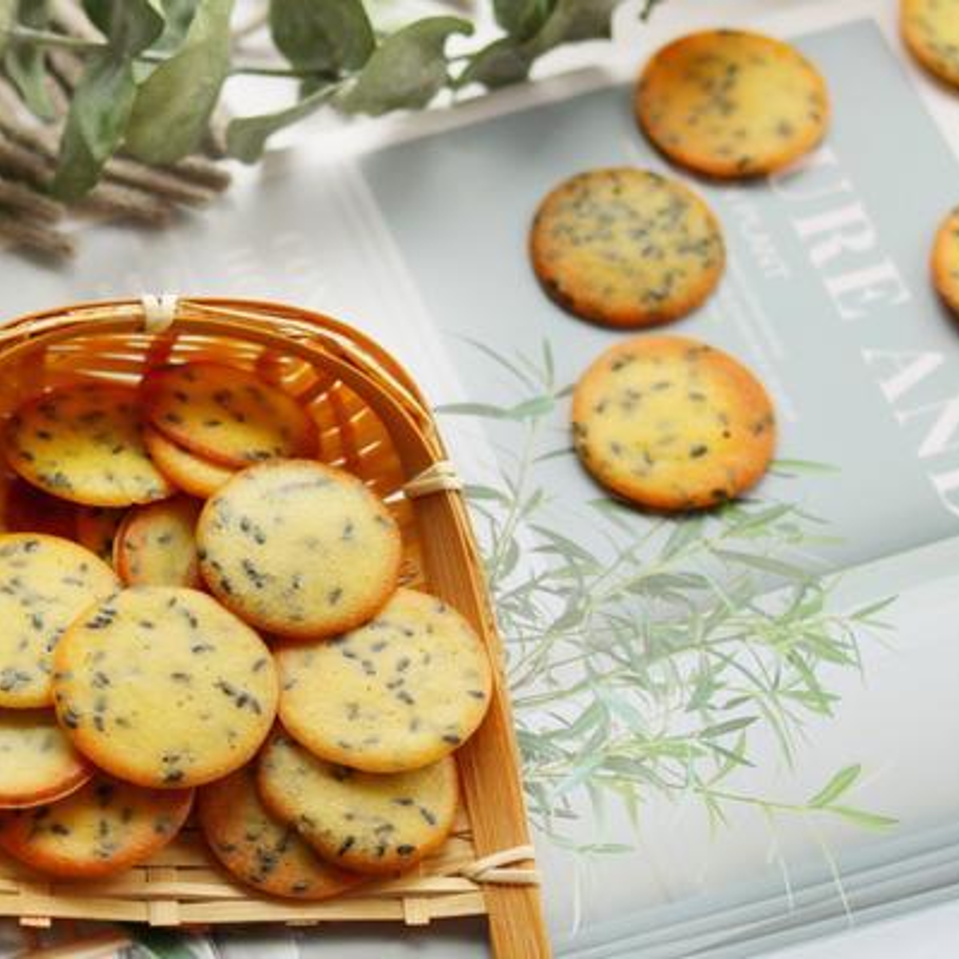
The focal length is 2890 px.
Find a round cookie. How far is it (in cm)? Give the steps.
Location: (164, 686)
Edges: (56, 660), (272, 713)
Span in the image = sqrt((272 - 56)^2 + (713 - 660)^2) = 222 px
Real span ≈ 4.9 cm
Depth = focal length * real span / span in the image = 2890 * 4.9 / 222 = 63.8 cm
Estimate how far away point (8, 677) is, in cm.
64.2
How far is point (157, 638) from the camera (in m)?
0.642
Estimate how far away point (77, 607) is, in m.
0.654
